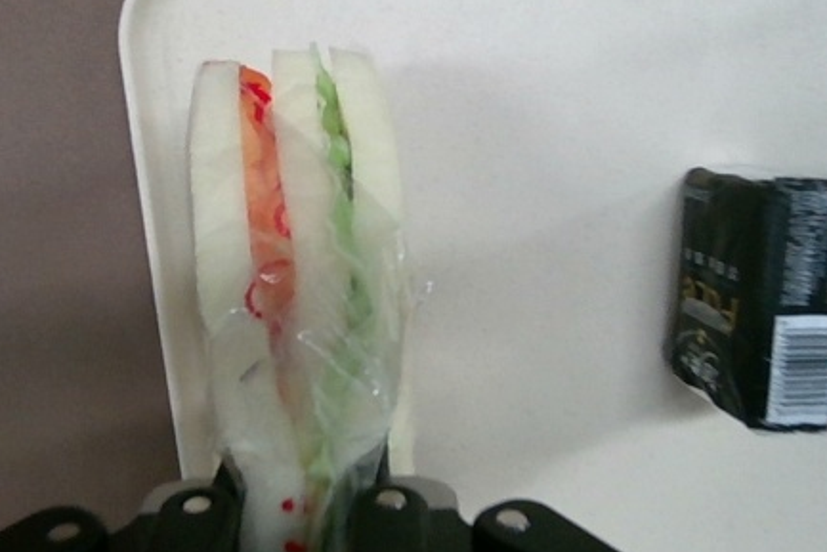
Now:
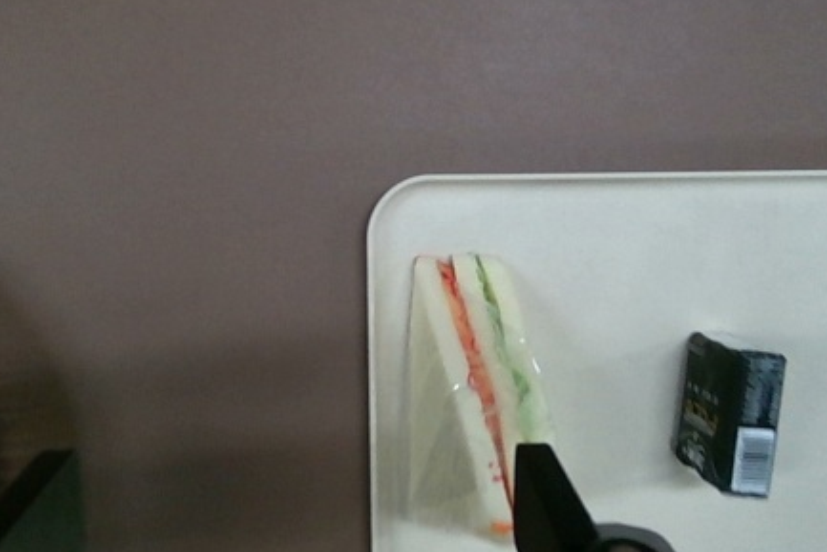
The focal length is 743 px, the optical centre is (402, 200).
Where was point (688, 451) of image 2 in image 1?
[691, 363]
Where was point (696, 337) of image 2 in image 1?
[695, 174]
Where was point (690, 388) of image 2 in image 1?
[689, 259]
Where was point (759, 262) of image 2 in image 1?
[796, 43]
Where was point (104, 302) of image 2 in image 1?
out of view
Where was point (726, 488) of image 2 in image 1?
[758, 419]
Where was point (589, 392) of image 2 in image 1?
[524, 280]
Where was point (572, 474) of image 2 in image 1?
[506, 412]
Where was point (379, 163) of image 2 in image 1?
out of view
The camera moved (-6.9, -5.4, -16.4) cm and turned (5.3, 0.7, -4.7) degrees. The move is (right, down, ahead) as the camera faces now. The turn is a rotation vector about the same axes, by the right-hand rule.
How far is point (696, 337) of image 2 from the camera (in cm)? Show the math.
In image 1: (695, 174)
Lens distortion: small
Corrected for the turn = (695, 174) rotated by (-5.3, -0.7, 4.7) degrees = (684, 266)
Parallax in y = 266 - 337 = -71 px
Pixels from centre = 266 - 200 = 66 px
Depth = (focal length * move down - pixels from centre * move ahead) / parallax = (743 * (-5.4) - 66 * (-16.4)) / (-71) = (-4012.2 - (-1082.4)) / (-71) = -2929.8 / (-71) = 41.3 cm
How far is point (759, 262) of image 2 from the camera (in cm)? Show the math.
In image 1: (796, 43)
Lens distortion: small
Corrected for the turn = (796, 43) rotated by (-5.3, -0.7, 4.7) degrees = (788, 146)
Parallax in y = 146 - 262 = -116 px
Pixels from centre = 146 - 200 = -54 px
Depth = (focal length * move down - pixels from centre * move ahead) / parallax = (743 * (-5.4) - (-54) * (-16.4)) / (-116) = (-4012.2 - 885.6) / (-116) = -4897.8 / (-116) = 42.2 cm
